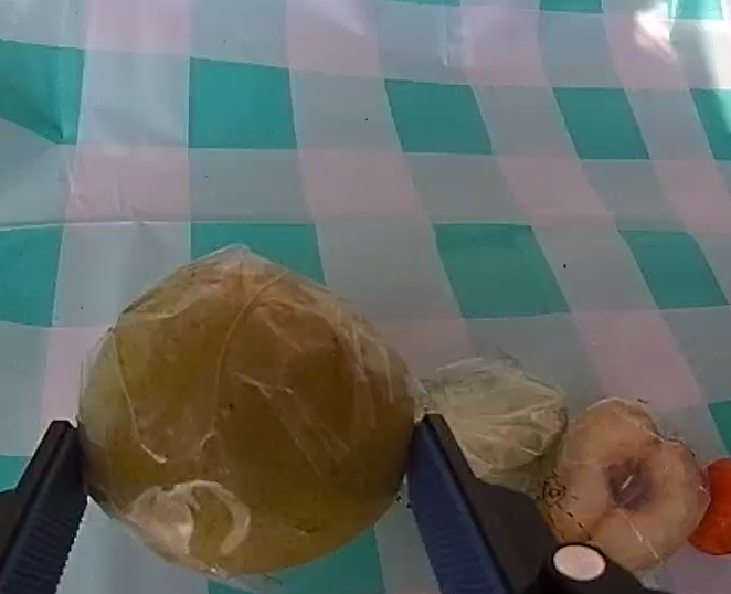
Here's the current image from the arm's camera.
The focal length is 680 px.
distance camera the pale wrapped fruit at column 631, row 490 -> 21.2 cm
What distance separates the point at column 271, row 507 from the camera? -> 10.1 cm
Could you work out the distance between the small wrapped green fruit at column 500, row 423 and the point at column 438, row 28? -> 28.0 cm
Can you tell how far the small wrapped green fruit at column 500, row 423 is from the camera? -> 20.8 cm
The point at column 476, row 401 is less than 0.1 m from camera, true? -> nope
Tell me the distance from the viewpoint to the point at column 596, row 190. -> 37.4 cm
